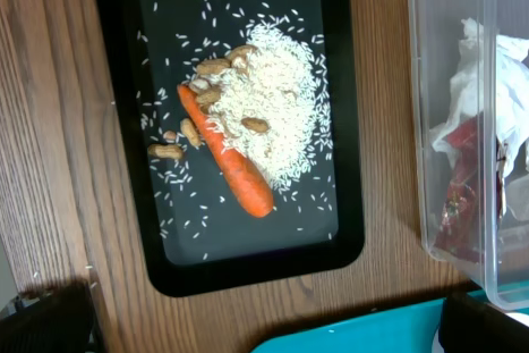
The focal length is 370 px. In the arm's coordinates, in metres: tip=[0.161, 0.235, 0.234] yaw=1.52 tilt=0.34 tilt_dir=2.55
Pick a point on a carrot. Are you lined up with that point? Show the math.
Carrot: pixel (249, 187)
Going straight down, the gripper lands at: (217, 170)
Gap right in the picture ~ 0.026 m
Gap up in the picture ~ -0.013 m
Picture right, in the arm's axes = (cos(yaw), sin(yaw)) = (cos(1.52), sin(1.52)) = (0.051, 0.999)
Picture up, in the arm's axes = (-sin(yaw), cos(yaw)) = (-0.999, 0.051)
Move = gap right * picture right + gap up * picture up = 0.026 * (0.051, 0.999) + (-0.013) * (-0.999, 0.051) = (0.014, 0.025) m
Goal = tip + move = (0.161, 0.235) + (0.014, 0.025) = (0.175, 0.260) m
Length of the move = sqrt(0.014**2 + 0.025**2) = 0.029 m
Lined up (within 0.02 m)? 0.029 >= 0.02, so no
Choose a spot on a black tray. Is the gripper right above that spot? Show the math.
Black tray: pixel (247, 250)
Going straight down, the gripper lands at: (217, 170)
Gap right in the picture ~ 0.028 m
Gap up in the picture ~ -0.077 m
Picture right, in the arm's axes = (cos(yaw), sin(yaw)) = (cos(1.52), sin(1.52)) = (0.051, 0.999)
Picture up, in the arm's axes = (-sin(yaw), cos(yaw)) = (-0.999, 0.051)
Move = gap right * picture right + gap up * picture up = 0.028 * (0.051, 0.999) + (-0.077) * (-0.999, 0.051) = (0.078, 0.024) m
Goal = tip + move = (0.161, 0.235) + (0.078, 0.024) = (0.239, 0.259) m
Length of the move = sqrt(0.078**2 + 0.024**2) = 0.082 m
Lined up (within 0.02 m)? 0.082 >= 0.02, so no
